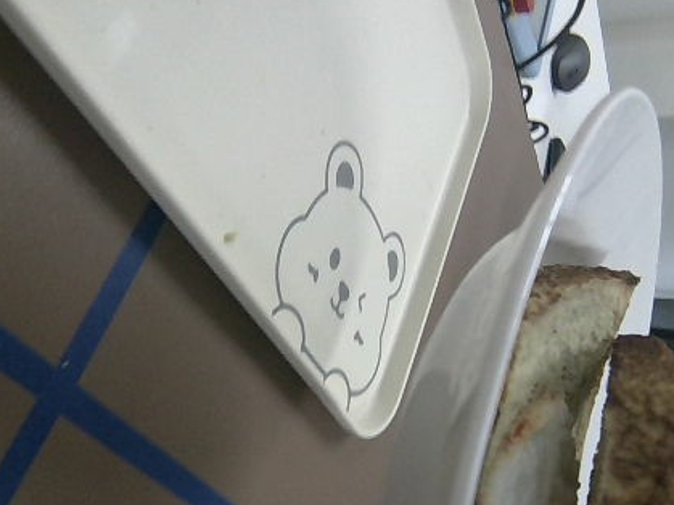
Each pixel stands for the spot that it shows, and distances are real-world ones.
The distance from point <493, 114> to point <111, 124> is 39.4 cm.
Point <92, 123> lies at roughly 22.3 cm from the camera.
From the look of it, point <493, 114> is 56.8 cm from the camera.
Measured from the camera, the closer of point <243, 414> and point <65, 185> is point <65, 185>.
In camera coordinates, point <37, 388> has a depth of 21.1 cm.
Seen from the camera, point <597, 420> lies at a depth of 17.6 cm.
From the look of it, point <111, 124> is 22.6 cm from the camera.
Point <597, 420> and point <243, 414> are 16.1 cm apart.
